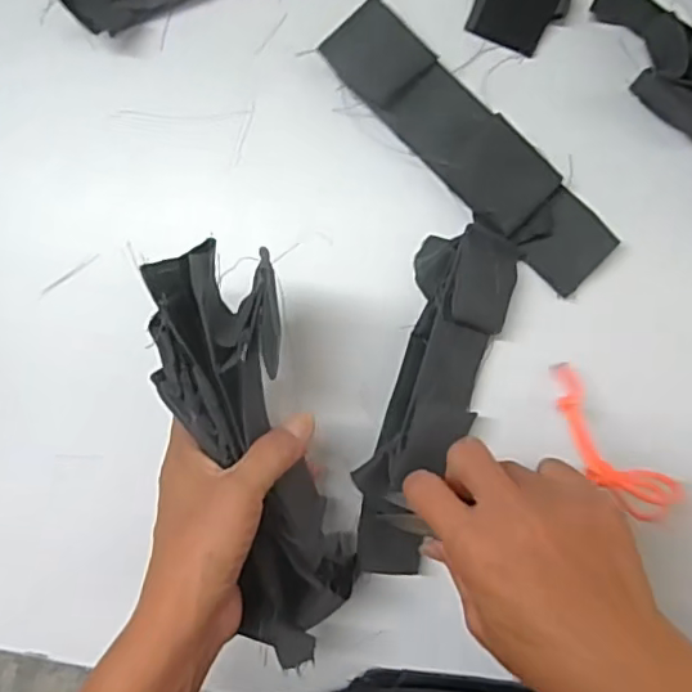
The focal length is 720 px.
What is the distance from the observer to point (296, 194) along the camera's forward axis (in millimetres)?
433

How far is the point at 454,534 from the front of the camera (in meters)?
0.29

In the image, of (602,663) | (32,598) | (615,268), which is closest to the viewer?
(602,663)

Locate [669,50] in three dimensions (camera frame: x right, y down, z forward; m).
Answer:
(0.171, -0.156, 0.378)

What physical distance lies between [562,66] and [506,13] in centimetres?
4.5

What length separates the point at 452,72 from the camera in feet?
1.37

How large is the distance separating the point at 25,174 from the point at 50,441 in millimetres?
170

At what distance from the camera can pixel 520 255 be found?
16.08 inches

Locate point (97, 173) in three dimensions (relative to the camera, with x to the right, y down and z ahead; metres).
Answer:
(-0.155, -0.108, 0.445)

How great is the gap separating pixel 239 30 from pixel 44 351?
0.23m

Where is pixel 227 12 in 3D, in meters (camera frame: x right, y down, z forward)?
(-0.072, -0.203, 0.436)

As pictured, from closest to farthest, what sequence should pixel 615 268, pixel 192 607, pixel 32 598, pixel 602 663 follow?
pixel 602 663 < pixel 192 607 < pixel 615 268 < pixel 32 598

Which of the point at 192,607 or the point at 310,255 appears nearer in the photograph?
the point at 192,607

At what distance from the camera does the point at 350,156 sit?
0.42 m

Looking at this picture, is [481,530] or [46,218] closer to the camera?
[481,530]

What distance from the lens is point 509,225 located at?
40.5 centimetres

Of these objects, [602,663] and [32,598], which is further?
[32,598]

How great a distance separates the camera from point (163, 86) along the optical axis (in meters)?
0.44

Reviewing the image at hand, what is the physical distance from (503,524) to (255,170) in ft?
0.86

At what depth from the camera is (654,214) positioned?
40.6 cm

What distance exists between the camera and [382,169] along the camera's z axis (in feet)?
1.39

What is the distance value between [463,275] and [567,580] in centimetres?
16.6

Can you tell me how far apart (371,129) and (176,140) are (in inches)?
4.75
